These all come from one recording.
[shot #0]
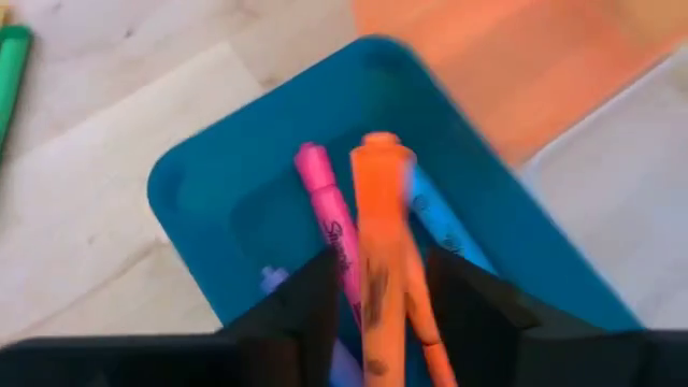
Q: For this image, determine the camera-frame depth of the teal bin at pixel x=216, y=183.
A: 17 centimeters.
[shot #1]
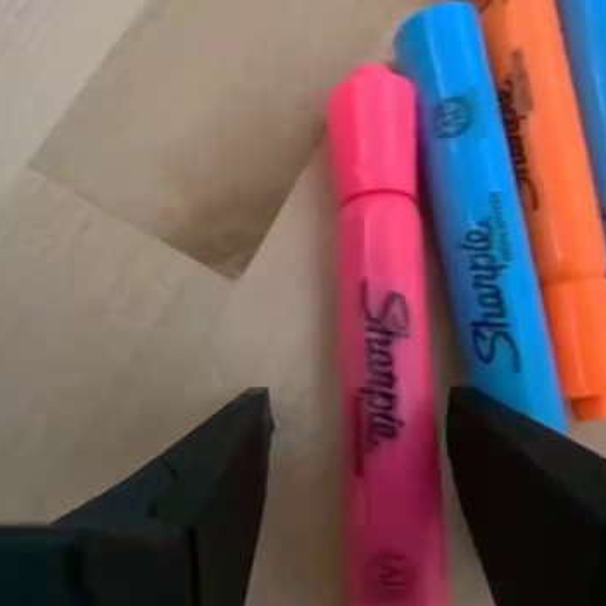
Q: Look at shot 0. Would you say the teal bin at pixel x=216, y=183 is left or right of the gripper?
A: Left.
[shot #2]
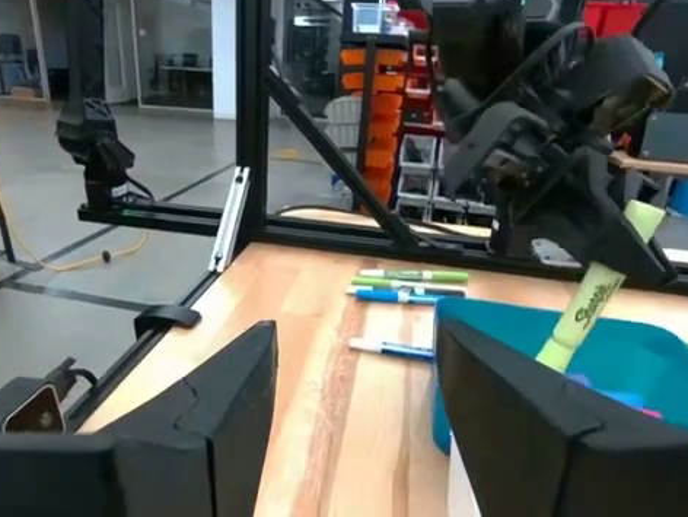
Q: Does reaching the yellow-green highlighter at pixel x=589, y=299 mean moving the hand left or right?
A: Right.
